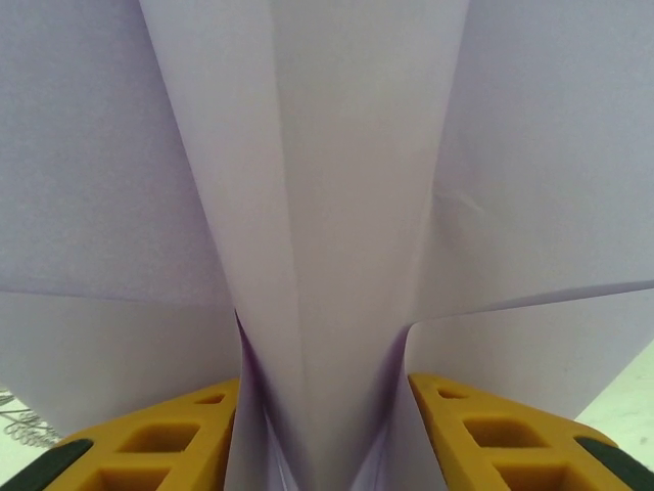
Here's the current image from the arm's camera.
Q: I want to know how far the paper plane at column 337, row 205 is from the camera. Give it in cm.
A: 8.5 cm.
Q: From the camera, how far is point column 385, row 278? Give it in cm.
A: 8.9 cm.
Q: Point column 234, row 199 is how far from the paper plane at column 337, row 205? Give it in cm.
A: 2.2 cm.
